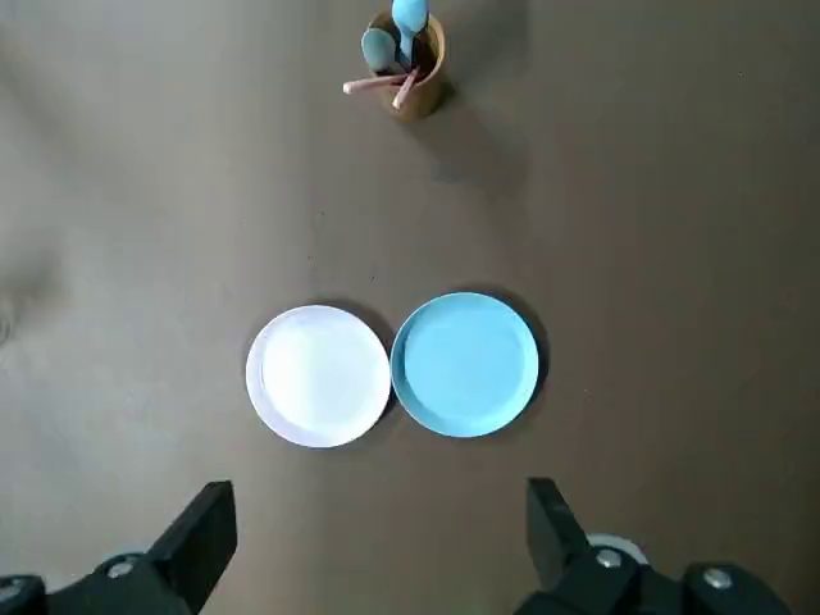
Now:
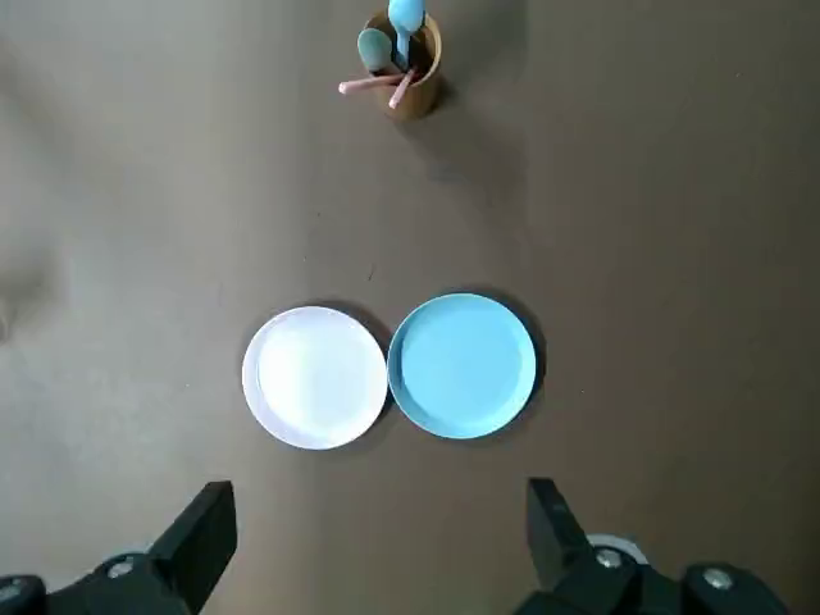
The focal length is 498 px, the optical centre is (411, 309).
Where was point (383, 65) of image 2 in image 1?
[387, 65]
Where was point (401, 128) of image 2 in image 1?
[405, 128]
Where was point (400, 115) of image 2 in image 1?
[404, 115]
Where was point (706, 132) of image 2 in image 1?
[709, 132]
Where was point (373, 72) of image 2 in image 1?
[376, 72]
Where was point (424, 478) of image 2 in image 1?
[427, 477]
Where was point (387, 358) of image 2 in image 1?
[390, 357]
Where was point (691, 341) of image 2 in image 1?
[693, 341]
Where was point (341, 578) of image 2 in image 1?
[343, 576]
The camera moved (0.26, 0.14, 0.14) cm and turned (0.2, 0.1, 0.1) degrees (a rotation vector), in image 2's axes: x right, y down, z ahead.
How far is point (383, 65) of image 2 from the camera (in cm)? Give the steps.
Same point in image 1: (387, 65)
Lens distortion: small
Corrected for the turn = (387, 65) rotated by (-0.2, -0.1, -0.1) degrees = (386, 67)
Disparity in x = 386 - 383 = 3 px, too small to triangulate
Depth by eye ≈ 47.8 cm
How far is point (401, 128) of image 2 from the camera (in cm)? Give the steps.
Same point in image 1: (405, 128)
Lens distortion: small
Corrected for the turn = (405, 128) rotated by (-0.2, -0.1, -0.1) degrees = (404, 130)
Disparity in x = 404 - 401 = 3 px, too small to triangulate
Depth by eye ≈ 60.0 cm
